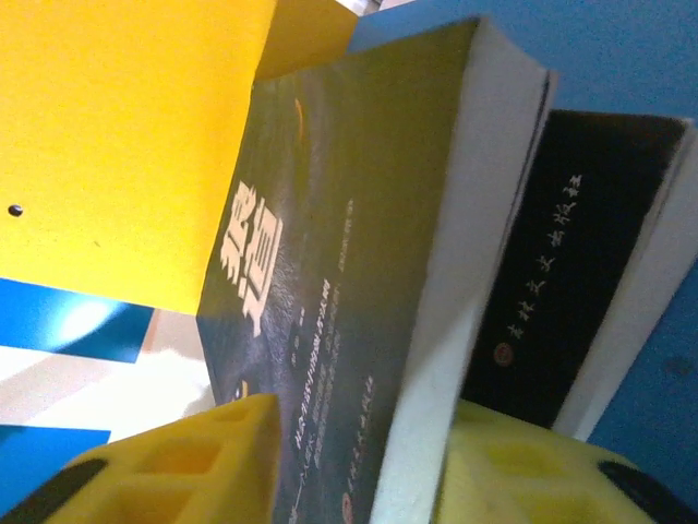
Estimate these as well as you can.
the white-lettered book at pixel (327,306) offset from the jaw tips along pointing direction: 1.4 cm
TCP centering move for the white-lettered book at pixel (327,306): Left: 0.6 cm / up: 2.0 cm
